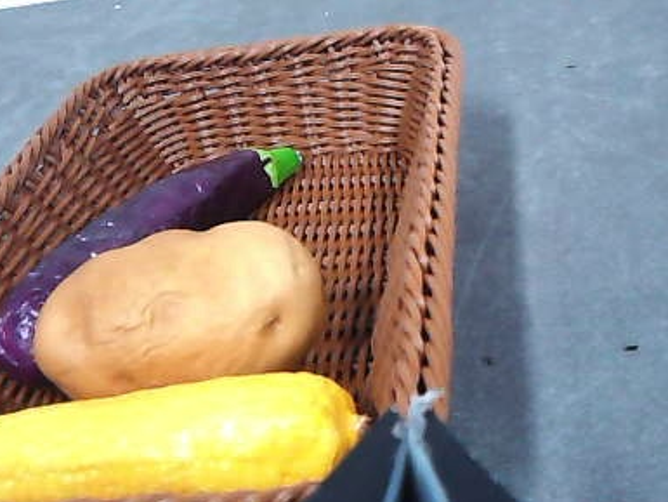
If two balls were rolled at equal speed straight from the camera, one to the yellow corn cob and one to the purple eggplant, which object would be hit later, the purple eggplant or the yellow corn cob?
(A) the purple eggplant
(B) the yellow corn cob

A

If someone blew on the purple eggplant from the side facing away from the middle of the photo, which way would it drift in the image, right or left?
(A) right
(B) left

A

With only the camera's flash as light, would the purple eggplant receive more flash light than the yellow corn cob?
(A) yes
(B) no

B

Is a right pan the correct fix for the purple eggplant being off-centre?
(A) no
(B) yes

A

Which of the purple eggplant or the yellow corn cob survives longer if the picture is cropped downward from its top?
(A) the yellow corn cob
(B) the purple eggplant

A

